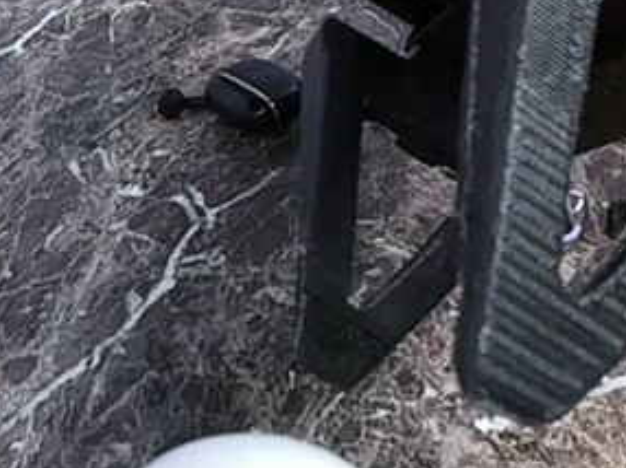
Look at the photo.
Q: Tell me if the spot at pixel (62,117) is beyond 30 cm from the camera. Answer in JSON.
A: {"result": true}
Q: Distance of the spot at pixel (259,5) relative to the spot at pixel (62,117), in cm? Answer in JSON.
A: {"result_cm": 15.8}
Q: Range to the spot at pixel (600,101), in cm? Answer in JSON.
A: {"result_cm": 14.7}
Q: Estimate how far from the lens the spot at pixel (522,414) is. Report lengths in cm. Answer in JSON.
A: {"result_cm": 8.0}
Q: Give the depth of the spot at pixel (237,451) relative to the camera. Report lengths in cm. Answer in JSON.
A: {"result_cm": 7.8}
